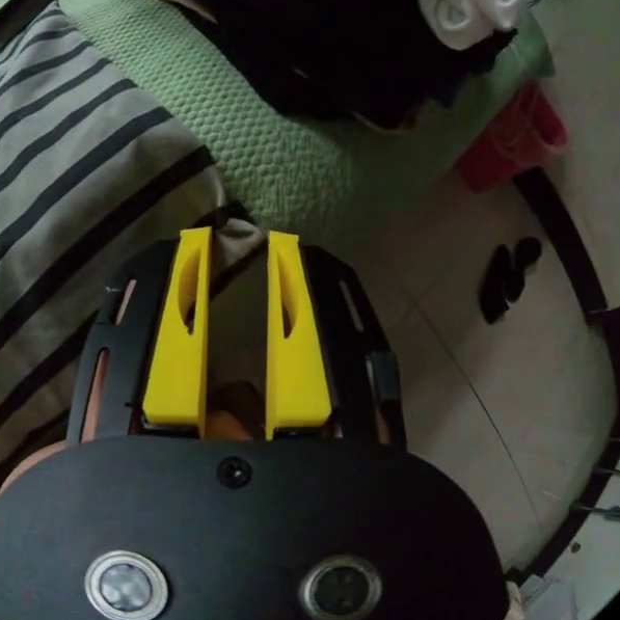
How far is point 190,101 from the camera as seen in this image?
16.3 centimetres

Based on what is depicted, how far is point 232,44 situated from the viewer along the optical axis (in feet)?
0.600

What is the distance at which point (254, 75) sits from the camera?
19.0 cm

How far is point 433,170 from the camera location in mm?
280
